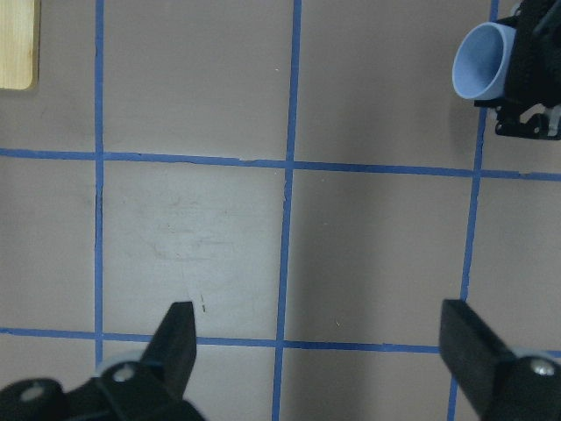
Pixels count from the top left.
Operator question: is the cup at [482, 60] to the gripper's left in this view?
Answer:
No.
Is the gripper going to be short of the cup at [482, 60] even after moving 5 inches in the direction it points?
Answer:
Yes.
